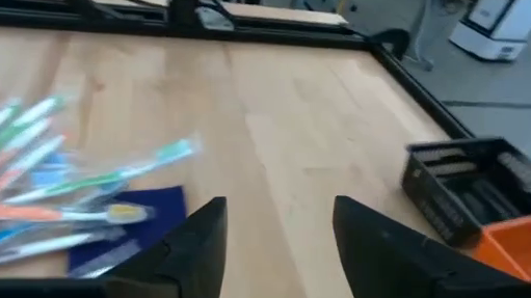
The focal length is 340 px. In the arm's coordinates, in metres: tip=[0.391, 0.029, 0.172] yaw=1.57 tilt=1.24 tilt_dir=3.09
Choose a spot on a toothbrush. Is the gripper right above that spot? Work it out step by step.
Toothbrush: pixel (179, 150)
Where the gripper would land: below the picture
Gap right in the picture ~ -0.057 m
Gap up in the picture ~ 0.165 m
Picture right, in the arm's axes = (cos(yaw), sin(yaw)) = (cos(1.57), sin(1.57)) = (0.001, 1.000)
Picture up, in the arm's axes = (-sin(yaw), cos(yaw)) = (-1.000, 0.001)
Move = gap right * picture right + gap up * picture up = -0.057 * (0.001, 1.000) + 0.165 * (-1.000, 0.001) = (-0.165, -0.057) m
New position = tip + move = (0.391, 0.029) + (-0.165, -0.057) = (0.226, -0.028) m
Distance to move = sqrt((-0.165)**2 + (-0.057)**2) = 0.175 m
Lined up (within 0.02 m)? 0.175 >= 0.02, so no
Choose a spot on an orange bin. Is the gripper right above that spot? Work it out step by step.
Orange bin: pixel (528, 244)
Where the gripper would land: below the picture
Gap right in the picture ~ 0.292 m
Gap up in the picture ~ 0.122 m
Picture right, in the arm's axes = (cos(yaw), sin(yaw)) = (cos(1.57), sin(1.57)) = (0.001, 1.000)
Picture up, in the arm's axes = (-sin(yaw), cos(yaw)) = (-1.000, 0.001)
Move = gap right * picture right + gap up * picture up = 0.292 * (0.001, 1.000) + 0.122 * (-1.000, 0.001) = (-0.122, 0.292) m
New position = tip + move = (0.391, 0.029) + (-0.122, 0.292) = (0.269, 0.321) m
Distance to move = sqrt((-0.122)**2 + 0.292**2) = 0.316 m
Lined up (within 0.02 m)? 0.316 >= 0.02, so no
